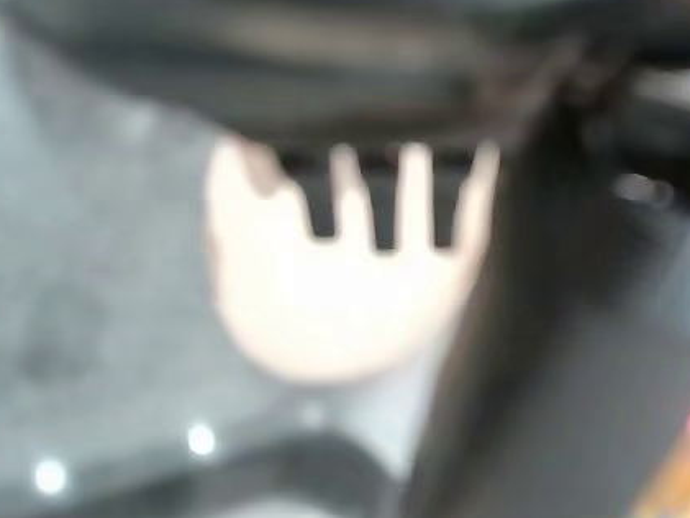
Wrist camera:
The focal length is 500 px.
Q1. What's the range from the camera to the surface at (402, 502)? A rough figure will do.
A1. 8cm

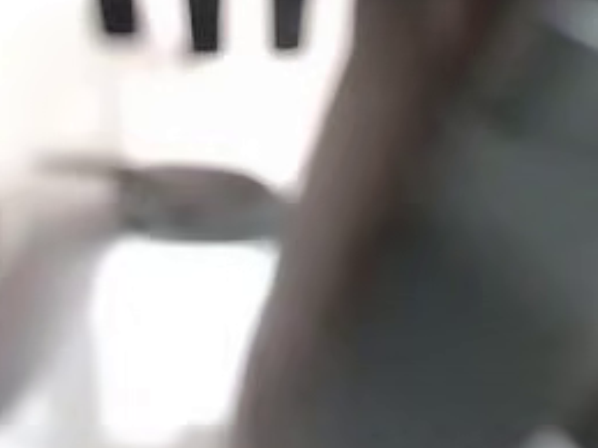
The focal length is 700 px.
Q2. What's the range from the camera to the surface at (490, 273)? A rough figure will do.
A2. 6cm

